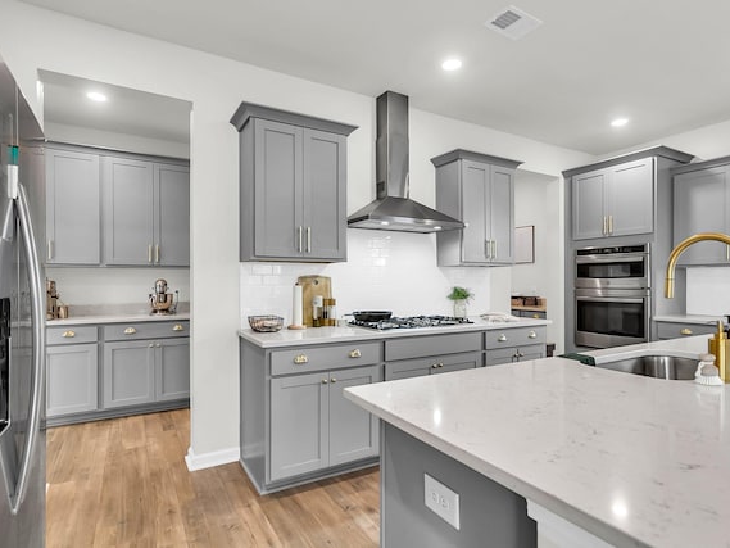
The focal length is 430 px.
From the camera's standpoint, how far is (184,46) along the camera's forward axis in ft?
9.52

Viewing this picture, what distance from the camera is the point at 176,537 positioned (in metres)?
2.13

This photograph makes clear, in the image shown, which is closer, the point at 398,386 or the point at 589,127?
the point at 398,386

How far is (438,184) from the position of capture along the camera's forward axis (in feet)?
13.2

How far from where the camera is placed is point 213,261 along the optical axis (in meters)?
2.99

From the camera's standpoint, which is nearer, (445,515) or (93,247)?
(445,515)

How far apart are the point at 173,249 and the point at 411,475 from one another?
3919mm

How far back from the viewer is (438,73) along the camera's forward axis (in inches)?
130

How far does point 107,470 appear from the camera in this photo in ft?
9.37

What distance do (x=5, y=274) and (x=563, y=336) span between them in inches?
202

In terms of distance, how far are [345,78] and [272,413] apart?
2503 millimetres

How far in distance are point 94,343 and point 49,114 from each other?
2.12 meters

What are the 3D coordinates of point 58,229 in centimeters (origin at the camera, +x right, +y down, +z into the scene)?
(-277, -40, 390)

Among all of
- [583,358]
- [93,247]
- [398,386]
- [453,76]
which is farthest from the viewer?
[93,247]

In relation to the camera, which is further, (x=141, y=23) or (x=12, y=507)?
(x=141, y=23)

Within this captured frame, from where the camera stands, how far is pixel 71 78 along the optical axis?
2.59 metres

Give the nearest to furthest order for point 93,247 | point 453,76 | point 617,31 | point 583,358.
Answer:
point 583,358 → point 617,31 → point 453,76 → point 93,247

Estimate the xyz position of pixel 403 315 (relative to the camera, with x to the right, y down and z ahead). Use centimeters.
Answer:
(34, 36, 385)

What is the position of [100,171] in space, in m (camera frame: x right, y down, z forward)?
(-2.49, -0.97, 4.07)

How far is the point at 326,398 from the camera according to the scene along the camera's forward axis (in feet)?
8.82

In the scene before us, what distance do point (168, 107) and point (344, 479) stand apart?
9.31 feet

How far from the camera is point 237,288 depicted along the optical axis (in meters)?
3.08

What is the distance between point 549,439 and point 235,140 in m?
2.84
